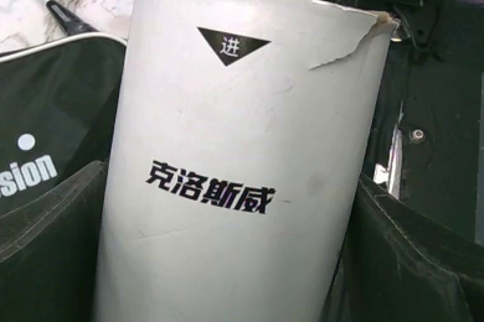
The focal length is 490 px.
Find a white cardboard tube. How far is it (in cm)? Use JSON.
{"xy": [211, 289], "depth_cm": 9.6}
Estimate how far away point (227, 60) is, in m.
0.090
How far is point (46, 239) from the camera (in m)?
0.098
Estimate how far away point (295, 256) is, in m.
0.100
